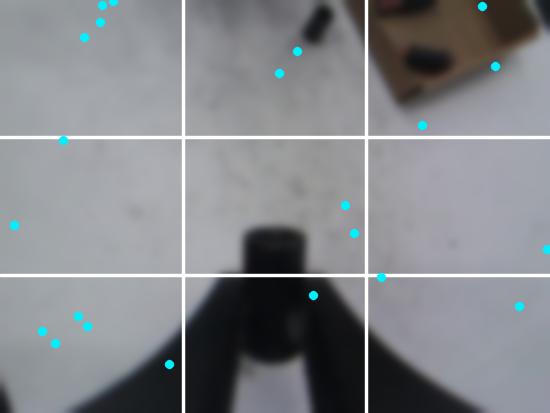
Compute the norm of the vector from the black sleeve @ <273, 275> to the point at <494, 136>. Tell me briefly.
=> Best guess: 390 millimeters.
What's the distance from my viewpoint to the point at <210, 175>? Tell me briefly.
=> Around 348 millimeters.
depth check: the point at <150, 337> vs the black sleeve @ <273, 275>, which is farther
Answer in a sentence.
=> That would be the point at <150, 337>.
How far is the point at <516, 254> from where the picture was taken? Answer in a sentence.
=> It's 404 millimeters away.
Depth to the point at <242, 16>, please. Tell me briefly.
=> 380 millimeters, roughly.
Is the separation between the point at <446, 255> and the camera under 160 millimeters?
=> No
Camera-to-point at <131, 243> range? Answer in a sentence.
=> I'd say 325 millimeters.
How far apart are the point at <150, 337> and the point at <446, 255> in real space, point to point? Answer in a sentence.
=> They're about 263 millimeters apart.
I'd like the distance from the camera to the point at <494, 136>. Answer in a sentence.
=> Its depth is about 423 millimeters.
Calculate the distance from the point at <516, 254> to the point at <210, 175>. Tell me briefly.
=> Approximately 297 millimeters.
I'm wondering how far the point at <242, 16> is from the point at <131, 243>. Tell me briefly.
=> Roughly 219 millimeters in a straight line.
